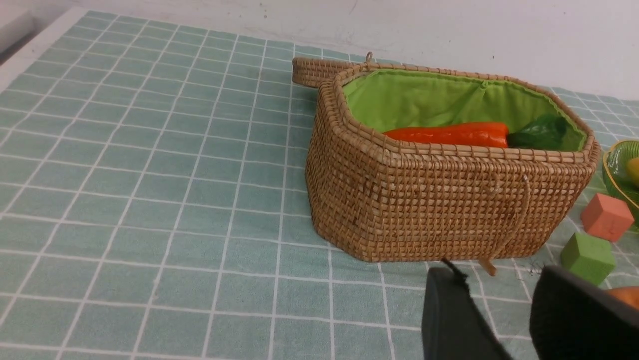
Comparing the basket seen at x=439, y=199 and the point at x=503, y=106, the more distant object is the point at x=503, y=106.
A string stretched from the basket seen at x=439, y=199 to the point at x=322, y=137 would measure 118mm.
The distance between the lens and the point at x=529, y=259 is 472mm.
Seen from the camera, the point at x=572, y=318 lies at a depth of 96mm.
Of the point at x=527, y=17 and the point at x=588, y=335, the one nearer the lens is the point at x=588, y=335.
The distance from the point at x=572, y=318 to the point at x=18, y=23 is 867mm.
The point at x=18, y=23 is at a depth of 715mm.
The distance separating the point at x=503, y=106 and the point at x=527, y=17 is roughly 357mm.
